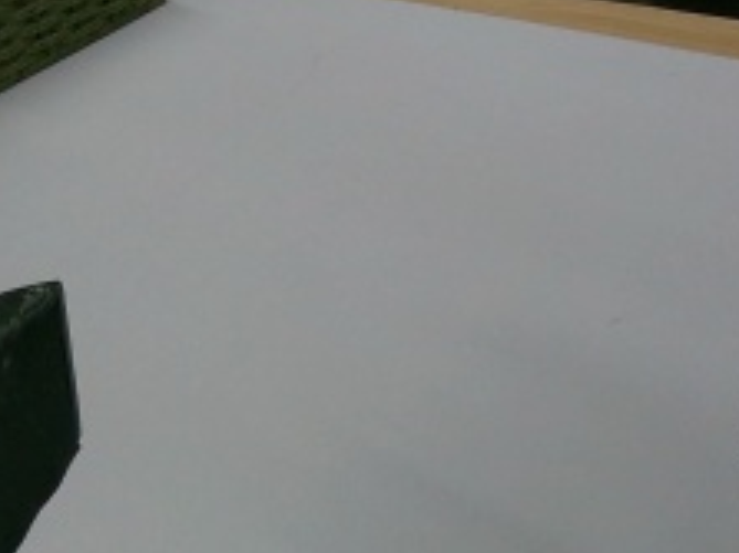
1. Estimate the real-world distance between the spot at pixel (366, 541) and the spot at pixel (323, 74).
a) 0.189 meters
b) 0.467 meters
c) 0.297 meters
c
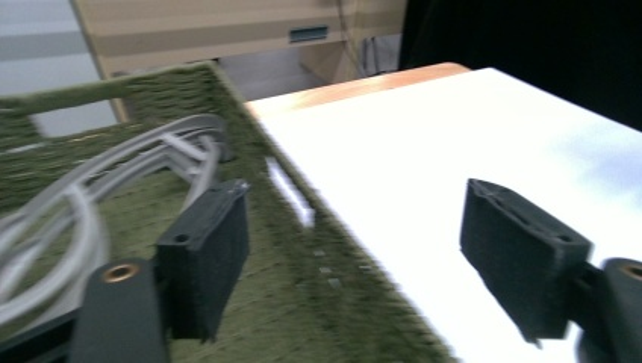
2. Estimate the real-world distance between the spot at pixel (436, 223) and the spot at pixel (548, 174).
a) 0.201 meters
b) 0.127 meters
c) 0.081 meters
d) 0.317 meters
a
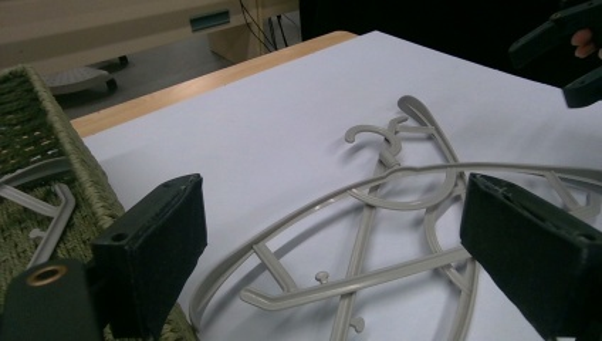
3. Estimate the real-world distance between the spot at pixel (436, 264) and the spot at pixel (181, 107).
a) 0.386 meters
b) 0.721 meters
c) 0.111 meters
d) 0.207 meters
a
